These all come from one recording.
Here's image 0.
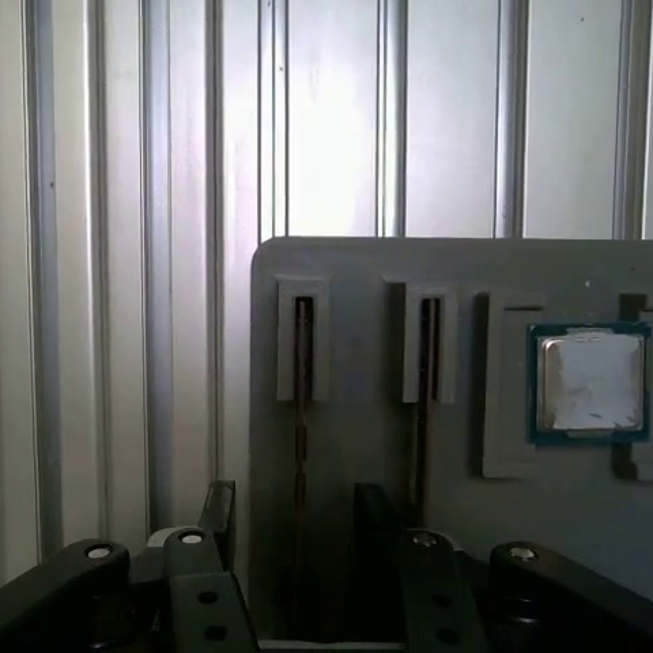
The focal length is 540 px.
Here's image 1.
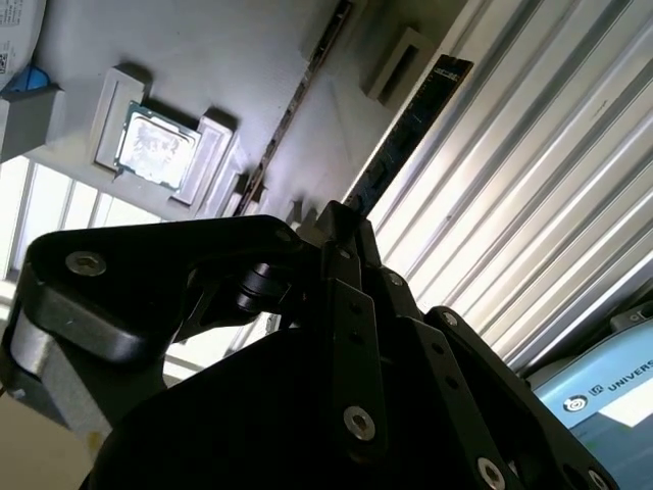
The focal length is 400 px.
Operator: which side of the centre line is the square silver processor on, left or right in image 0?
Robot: Right.
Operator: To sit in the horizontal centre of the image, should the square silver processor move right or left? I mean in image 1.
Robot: Right.
